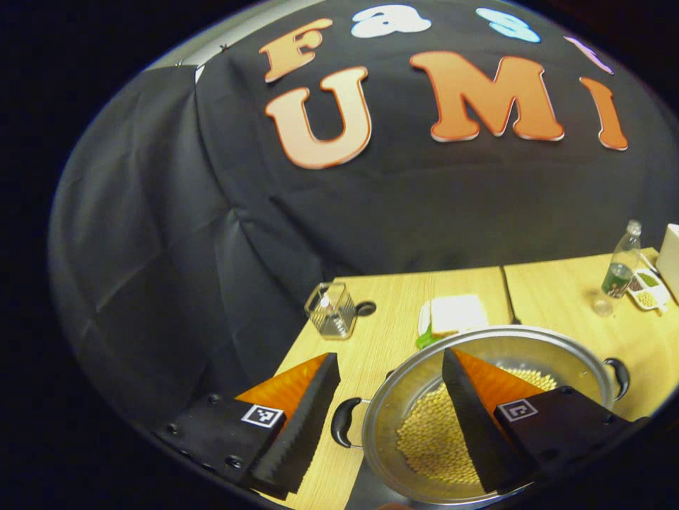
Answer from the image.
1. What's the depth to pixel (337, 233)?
67.9cm
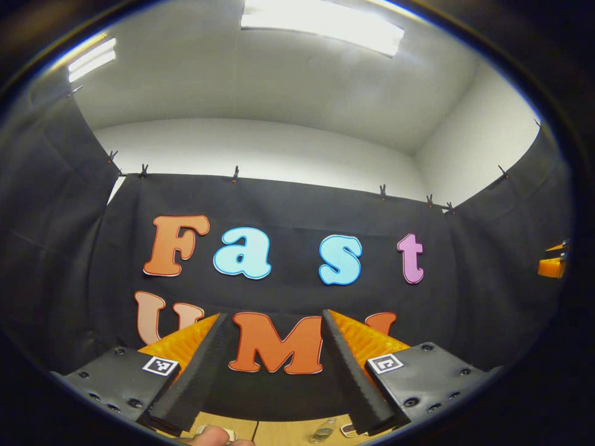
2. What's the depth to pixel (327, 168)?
122.0cm
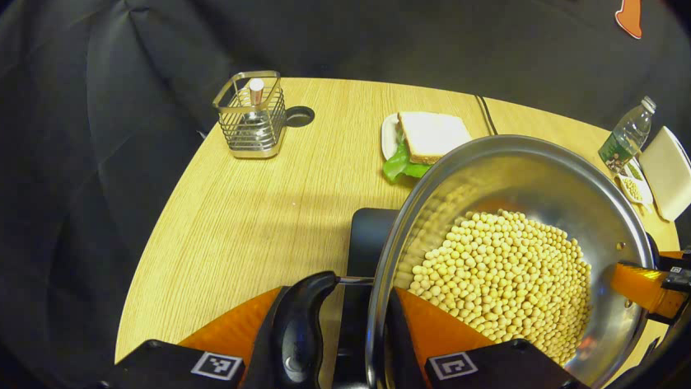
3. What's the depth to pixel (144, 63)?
36.6cm
